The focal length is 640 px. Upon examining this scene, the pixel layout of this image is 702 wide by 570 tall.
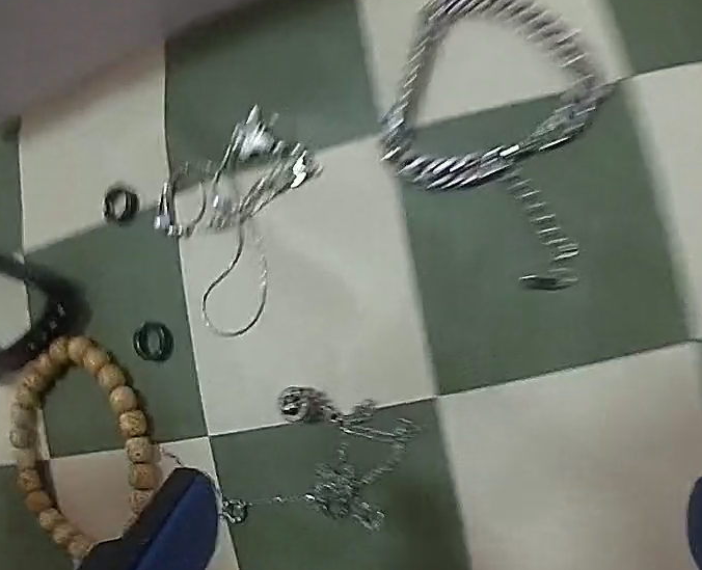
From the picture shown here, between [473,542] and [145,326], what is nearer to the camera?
[473,542]

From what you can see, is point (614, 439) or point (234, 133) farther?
point (234, 133)

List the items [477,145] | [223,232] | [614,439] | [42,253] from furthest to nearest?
[42,253]
[223,232]
[477,145]
[614,439]

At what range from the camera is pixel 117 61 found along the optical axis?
0.23 meters

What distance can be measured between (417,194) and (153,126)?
10.4 cm

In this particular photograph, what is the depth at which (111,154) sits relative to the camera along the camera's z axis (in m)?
0.23

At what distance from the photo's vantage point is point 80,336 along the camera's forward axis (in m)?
0.22

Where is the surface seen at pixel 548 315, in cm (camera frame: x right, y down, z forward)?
(5.5, 0.8, 17.4)

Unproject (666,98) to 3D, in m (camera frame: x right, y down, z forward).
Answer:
(0.093, -0.057, 0.170)

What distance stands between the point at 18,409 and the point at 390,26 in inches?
7.73

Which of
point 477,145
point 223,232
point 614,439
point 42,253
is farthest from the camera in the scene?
point 42,253

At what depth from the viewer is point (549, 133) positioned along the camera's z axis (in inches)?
7.06

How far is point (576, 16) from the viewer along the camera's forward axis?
0.18m

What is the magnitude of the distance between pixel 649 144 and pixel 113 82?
7.68 inches

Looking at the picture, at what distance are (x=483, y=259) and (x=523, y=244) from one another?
0.01 meters

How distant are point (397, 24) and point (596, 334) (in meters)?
0.12

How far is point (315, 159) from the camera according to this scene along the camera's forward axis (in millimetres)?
201

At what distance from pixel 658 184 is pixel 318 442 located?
0.419 feet

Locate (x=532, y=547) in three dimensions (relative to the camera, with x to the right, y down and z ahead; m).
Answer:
(0.050, 0.076, 0.168)

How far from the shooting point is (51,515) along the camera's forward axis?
0.22m

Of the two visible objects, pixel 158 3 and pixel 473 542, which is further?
pixel 158 3

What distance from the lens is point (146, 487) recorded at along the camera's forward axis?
0.20 metres

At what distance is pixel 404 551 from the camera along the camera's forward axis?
7.08 inches
